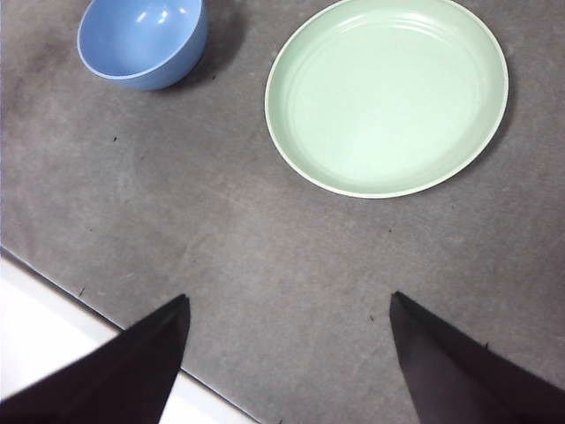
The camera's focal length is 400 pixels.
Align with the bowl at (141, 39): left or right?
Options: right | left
left

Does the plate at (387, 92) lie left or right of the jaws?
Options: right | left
right

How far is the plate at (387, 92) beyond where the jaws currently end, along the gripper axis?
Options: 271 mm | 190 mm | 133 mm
271 mm

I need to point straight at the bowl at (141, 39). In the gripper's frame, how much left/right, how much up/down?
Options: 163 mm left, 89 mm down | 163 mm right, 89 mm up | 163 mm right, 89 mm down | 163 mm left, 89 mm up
163 mm left, 89 mm up

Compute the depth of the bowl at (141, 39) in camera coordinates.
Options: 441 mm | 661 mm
441 mm

